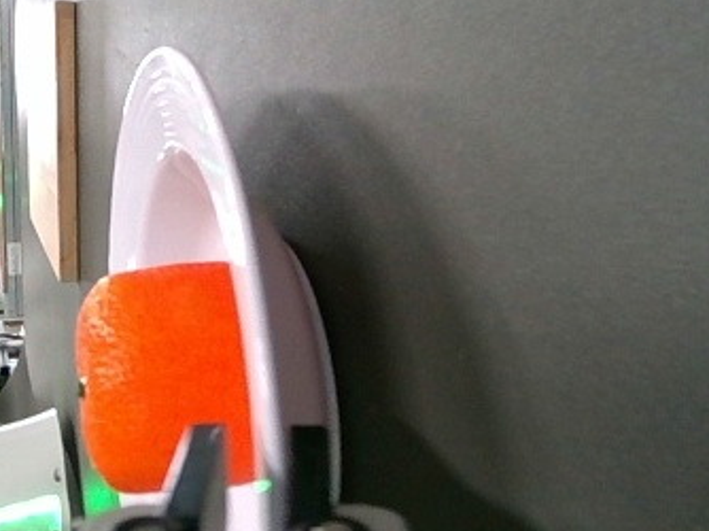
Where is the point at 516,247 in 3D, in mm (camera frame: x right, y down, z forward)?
(28, -3, 149)

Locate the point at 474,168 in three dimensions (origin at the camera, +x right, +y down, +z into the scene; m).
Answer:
(0.023, -0.019, 0.158)

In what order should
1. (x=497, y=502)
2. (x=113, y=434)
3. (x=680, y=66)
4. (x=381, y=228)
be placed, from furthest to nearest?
(x=113, y=434) > (x=381, y=228) > (x=497, y=502) > (x=680, y=66)

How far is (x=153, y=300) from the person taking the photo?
0.22m

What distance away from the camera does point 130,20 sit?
43.9cm

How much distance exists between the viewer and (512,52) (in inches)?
5.72

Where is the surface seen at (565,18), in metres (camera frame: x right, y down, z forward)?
(0.034, -0.040, 0.132)

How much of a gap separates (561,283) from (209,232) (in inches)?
6.51

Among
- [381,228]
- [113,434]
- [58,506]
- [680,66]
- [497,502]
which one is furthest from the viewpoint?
[58,506]

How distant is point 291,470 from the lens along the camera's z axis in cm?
14.4

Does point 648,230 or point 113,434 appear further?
point 113,434

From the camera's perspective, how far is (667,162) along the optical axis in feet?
0.38

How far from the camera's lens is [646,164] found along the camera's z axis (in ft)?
0.40

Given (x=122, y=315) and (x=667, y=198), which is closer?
(x=667, y=198)

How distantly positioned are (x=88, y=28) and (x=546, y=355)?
1.716 ft

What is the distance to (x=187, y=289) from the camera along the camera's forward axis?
8.71 inches

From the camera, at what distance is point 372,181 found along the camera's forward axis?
0.20m

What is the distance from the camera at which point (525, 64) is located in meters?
0.14

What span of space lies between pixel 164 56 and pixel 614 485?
0.17 meters

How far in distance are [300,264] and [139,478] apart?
0.07m

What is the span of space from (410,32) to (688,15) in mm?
73

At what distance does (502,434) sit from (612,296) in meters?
0.04

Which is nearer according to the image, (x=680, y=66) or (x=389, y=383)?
(x=680, y=66)
